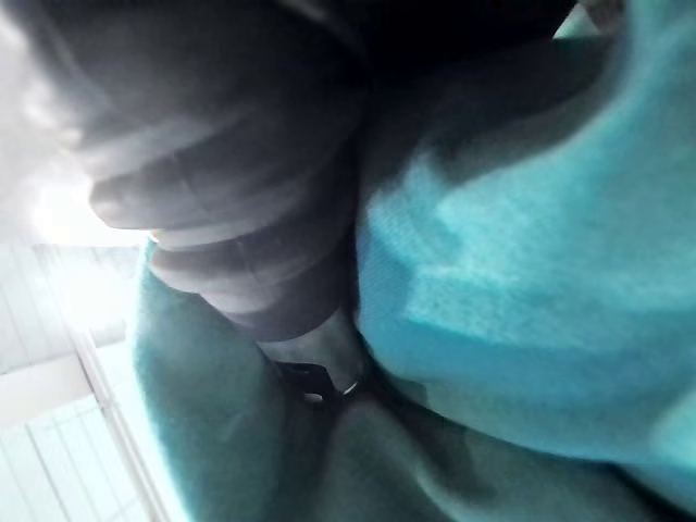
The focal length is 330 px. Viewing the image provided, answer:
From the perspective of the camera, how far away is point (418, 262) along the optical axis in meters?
0.058

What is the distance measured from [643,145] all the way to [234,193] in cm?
5.7

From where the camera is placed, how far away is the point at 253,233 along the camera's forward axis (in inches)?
2.49

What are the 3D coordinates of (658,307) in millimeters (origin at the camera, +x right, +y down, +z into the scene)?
(41, 4, 42)

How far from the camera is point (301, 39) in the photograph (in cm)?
5.1

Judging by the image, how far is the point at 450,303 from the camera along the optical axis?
0.185ft

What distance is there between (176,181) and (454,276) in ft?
0.160

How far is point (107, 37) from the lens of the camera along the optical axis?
42 mm

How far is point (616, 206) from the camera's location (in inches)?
1.61

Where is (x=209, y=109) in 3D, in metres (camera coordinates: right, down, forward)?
(-0.019, -0.024, 0.049)

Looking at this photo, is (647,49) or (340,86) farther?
(340,86)

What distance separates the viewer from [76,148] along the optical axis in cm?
5.2

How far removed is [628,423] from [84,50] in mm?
95

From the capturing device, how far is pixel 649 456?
51 mm

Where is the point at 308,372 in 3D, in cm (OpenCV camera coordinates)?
(-0.8, 2.5, 8.2)

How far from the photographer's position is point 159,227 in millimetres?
62

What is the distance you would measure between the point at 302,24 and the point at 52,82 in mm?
36

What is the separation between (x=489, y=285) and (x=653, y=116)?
28 mm
